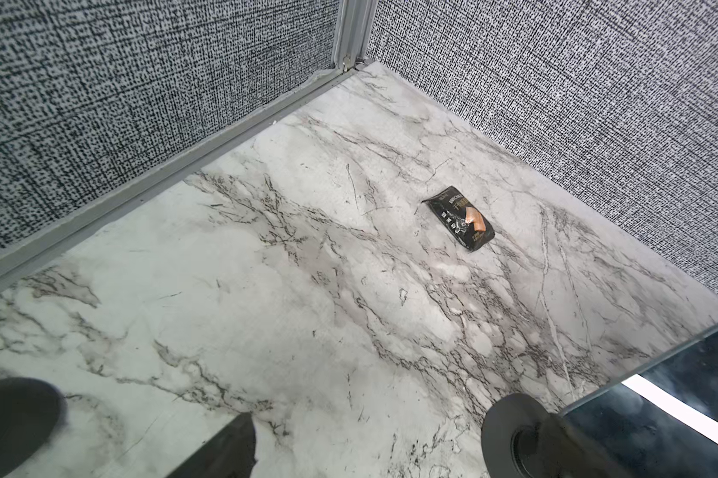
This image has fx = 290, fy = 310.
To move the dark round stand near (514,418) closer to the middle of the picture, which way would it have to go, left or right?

left

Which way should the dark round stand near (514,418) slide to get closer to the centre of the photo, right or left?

left

